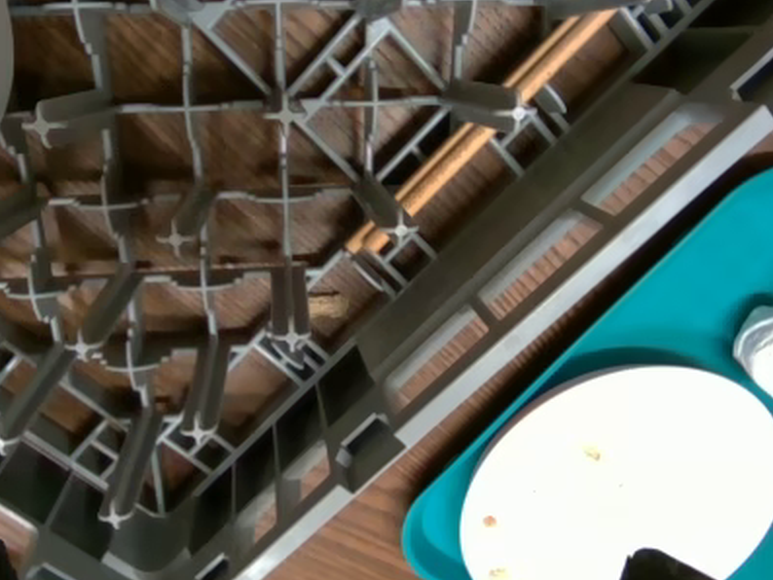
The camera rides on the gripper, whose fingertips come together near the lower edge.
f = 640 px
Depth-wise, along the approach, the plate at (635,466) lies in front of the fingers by 23 centimeters.
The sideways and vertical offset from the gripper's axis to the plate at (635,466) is 18 centimeters to the right and 15 centimeters down.
